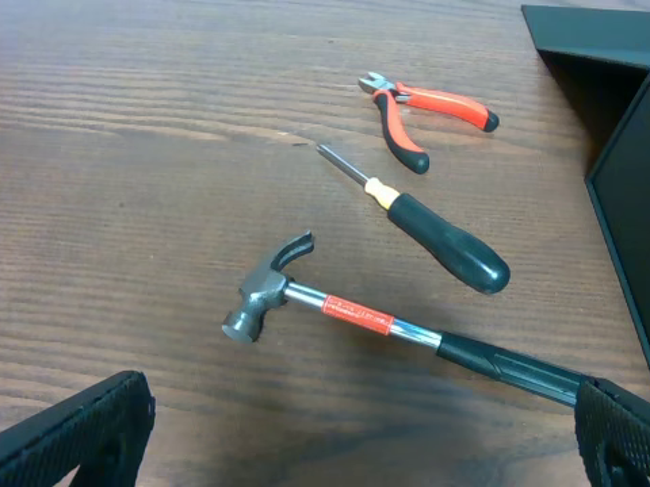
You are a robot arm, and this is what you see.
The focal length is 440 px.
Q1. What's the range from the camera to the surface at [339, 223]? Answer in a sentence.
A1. I'd say 10.2 inches.

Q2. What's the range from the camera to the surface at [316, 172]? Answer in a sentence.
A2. I'd say 11.2 inches.

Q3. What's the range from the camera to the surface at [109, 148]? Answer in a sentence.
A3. I'd say 12.0 inches.

